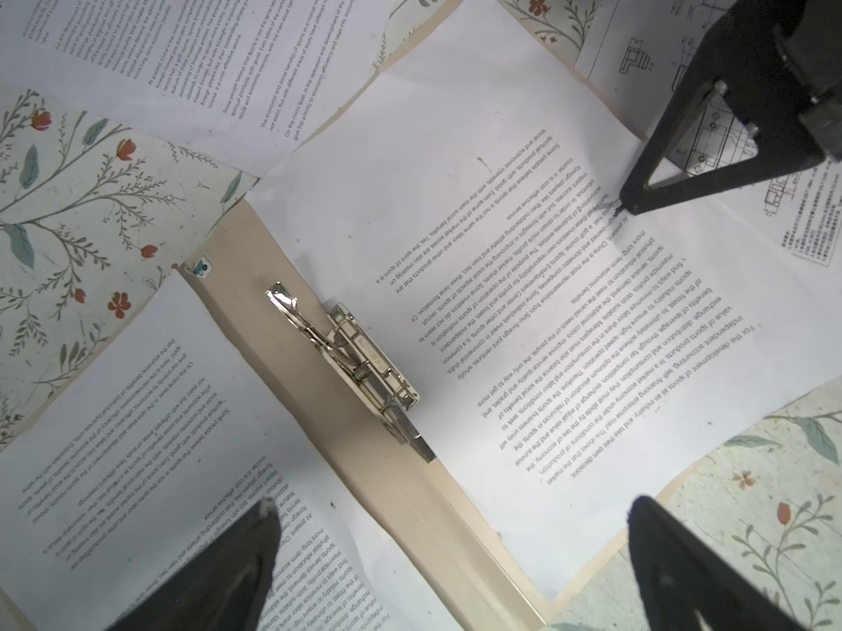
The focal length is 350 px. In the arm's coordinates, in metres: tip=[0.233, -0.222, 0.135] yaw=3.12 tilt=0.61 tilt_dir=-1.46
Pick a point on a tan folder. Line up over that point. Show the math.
Tan folder: pixel (253, 305)
Spot straight below the gripper: (467, 434)
Offset right in the image ≈ -0.140 m
Offset up in the image ≈ 0.076 m
Image right, in the arm's axes = (cos(yaw), sin(yaw)) = (cos(3.12), sin(3.12)) = (-1.000, 0.022)
Image up, in the arm's axes = (-sin(yaw), cos(yaw)) = (-0.022, -1.000)
Move = offset right * image right + offset up * image up = -0.140 * (-1.000, 0.022) + 0.076 * (-0.022, -1.000) = (0.138, -0.079) m
Goal = tip + move = (0.233, -0.222) + (0.138, -0.079) = (0.371, -0.301) m
Length of the move = sqrt(0.138^2 + (-0.079)^2) = 0.159 m
Lined up to begin with (within 0.02 m)? 0.159 >= 0.02, so no
